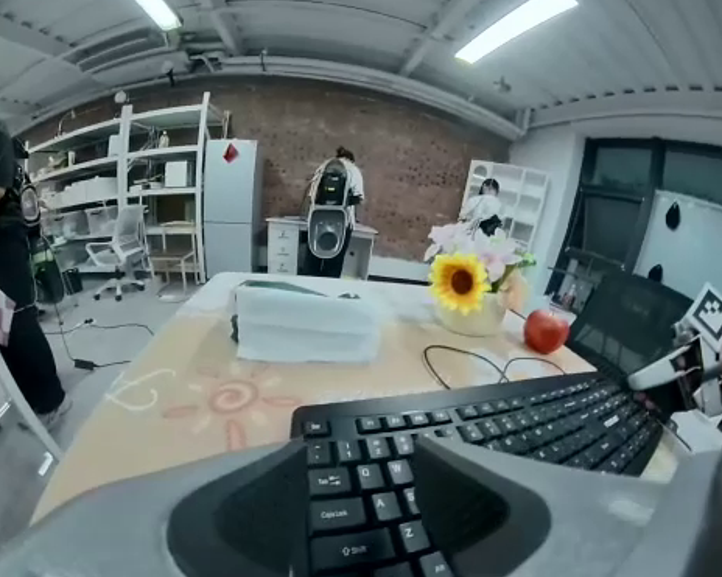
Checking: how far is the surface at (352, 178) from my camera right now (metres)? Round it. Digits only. 2.0
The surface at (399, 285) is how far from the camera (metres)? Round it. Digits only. 0.6
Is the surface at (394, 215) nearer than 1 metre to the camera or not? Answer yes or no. No
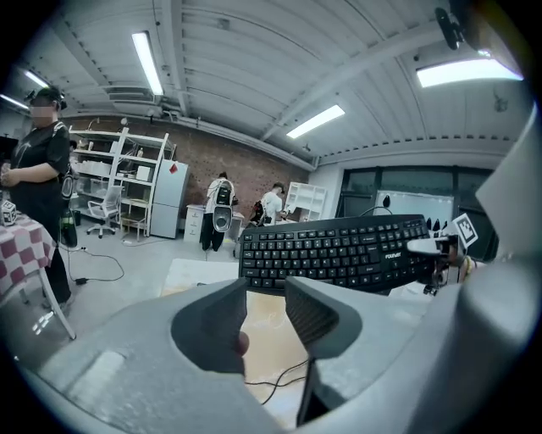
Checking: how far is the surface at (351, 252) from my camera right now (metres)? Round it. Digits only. 0.2
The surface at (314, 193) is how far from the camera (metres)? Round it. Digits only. 3.4
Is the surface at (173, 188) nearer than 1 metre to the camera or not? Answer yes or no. No
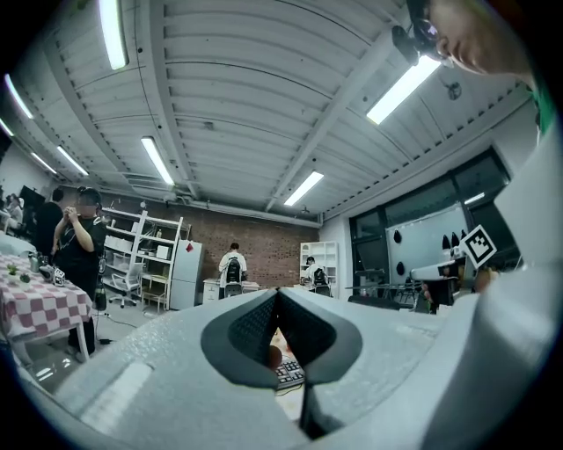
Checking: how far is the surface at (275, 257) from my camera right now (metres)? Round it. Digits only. 3.8
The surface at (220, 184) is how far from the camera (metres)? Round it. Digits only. 2.9
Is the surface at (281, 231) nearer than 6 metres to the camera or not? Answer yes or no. Yes
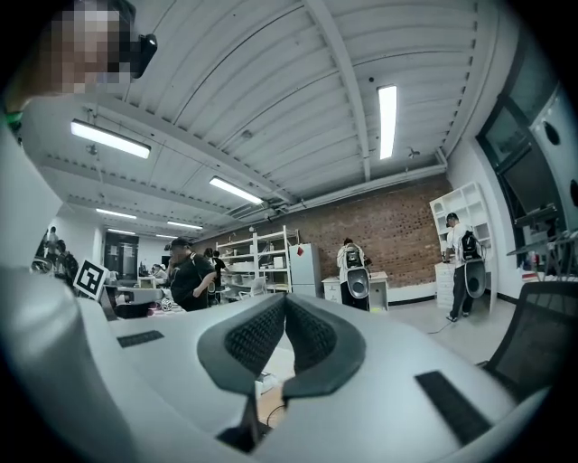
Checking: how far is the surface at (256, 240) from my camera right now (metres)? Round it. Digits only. 3.7
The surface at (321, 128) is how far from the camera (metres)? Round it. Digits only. 1.7
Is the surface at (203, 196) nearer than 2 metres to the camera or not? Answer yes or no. No
